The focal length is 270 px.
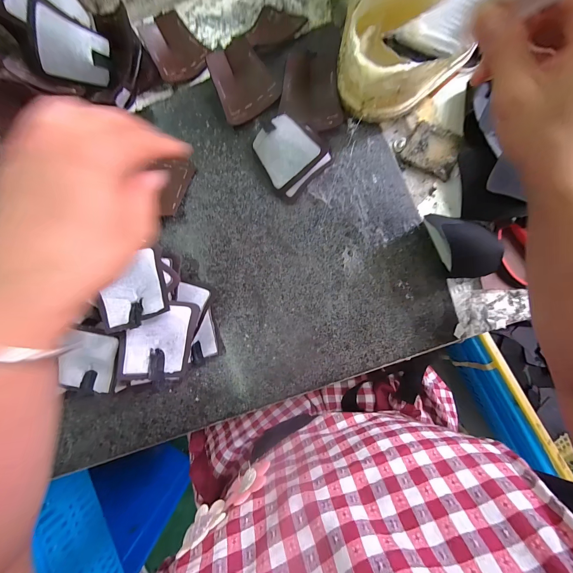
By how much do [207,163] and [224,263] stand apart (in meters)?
0.124

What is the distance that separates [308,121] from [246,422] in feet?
1.265

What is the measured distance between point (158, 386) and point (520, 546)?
1.040 ft

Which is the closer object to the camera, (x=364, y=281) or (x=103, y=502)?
(x=364, y=281)

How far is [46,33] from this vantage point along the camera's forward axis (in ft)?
0.960

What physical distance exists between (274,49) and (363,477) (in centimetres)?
43.1

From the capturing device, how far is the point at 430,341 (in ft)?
1.030

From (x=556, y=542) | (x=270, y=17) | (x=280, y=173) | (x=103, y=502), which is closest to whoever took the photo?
(x=556, y=542)

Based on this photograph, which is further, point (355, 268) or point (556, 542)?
point (355, 268)

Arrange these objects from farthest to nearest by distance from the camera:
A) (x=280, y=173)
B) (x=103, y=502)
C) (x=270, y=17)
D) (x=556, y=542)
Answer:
(x=103, y=502), (x=270, y=17), (x=280, y=173), (x=556, y=542)

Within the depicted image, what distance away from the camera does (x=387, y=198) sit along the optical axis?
1.051ft

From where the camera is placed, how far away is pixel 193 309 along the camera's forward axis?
0.993 ft

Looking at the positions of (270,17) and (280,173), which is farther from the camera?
(270,17)

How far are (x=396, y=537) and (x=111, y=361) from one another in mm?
281

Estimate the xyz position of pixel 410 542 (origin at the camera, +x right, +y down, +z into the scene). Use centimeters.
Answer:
(6.9, 14.2, 15.2)

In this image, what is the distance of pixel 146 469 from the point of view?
2.385 ft

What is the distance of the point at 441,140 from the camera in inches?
12.92

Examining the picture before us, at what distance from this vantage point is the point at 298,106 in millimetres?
317

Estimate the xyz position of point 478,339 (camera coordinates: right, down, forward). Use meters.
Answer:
(0.392, 0.107, 0.560)

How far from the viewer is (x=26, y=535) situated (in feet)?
0.623

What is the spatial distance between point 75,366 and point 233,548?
0.233 meters

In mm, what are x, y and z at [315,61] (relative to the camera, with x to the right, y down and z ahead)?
(33, -251, 307)

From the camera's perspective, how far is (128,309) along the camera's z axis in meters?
0.274
